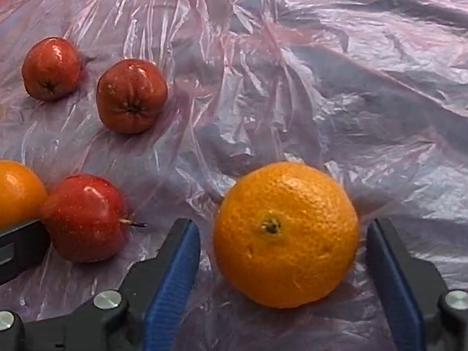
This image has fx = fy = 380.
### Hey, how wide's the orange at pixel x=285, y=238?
41 millimeters

